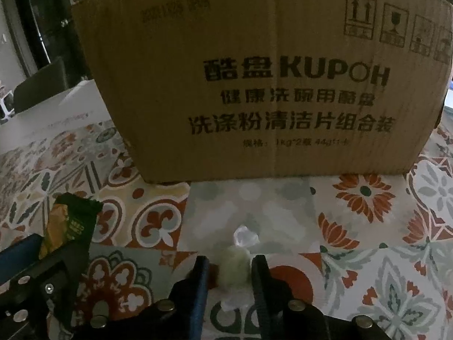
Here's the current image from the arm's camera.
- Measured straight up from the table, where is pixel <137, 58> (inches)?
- It's 4.1 inches up.
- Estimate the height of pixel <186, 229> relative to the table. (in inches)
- It's 0.0 inches up.
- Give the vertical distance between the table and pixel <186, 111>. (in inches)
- Its height is 2.6 inches.
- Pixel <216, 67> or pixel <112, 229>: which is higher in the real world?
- It's pixel <216, 67>.
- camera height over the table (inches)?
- It's 5.0 inches up.
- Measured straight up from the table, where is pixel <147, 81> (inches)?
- Its height is 3.5 inches.
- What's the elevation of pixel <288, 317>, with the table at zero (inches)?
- Its height is 1.6 inches.
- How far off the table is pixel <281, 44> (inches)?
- Its height is 4.0 inches.
